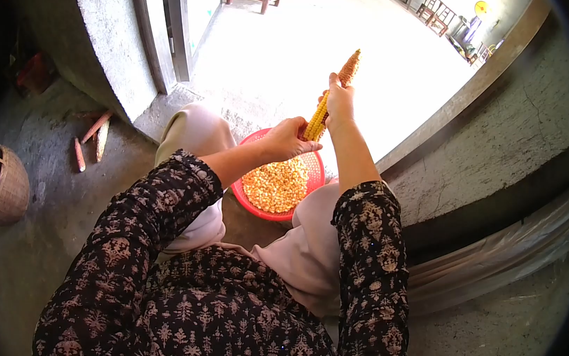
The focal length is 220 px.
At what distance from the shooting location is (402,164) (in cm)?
54.3

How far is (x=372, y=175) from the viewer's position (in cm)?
28.3

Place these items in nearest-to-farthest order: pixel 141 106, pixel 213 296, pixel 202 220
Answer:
pixel 213 296 → pixel 202 220 → pixel 141 106

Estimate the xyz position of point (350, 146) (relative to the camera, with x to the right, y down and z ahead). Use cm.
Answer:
(9.5, -4.5, 29.7)

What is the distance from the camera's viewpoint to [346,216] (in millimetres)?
279

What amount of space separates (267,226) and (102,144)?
842 millimetres

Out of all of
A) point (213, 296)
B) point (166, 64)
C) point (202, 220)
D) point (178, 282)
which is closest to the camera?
point (213, 296)

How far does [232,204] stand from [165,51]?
66.6 cm

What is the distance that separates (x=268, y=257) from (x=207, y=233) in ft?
0.42

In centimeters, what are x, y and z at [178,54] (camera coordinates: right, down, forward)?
(-42.1, -50.3, 69.1)

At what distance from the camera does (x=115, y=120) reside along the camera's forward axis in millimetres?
773

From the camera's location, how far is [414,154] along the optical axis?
49.2cm

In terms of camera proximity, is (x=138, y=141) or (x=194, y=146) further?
(x=138, y=141)

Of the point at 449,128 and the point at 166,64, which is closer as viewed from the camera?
the point at 449,128

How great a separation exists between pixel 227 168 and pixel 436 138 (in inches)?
18.32

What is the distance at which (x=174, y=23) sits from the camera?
1.791ft

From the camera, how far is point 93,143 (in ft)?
2.30

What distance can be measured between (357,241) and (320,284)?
4.83 inches

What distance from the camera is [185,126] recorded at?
0.31 meters

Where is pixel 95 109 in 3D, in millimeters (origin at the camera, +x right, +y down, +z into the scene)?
(-1044, -384, 809)

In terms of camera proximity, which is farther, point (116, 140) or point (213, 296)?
point (116, 140)

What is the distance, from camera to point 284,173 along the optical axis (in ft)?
2.45

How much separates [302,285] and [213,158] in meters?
0.25
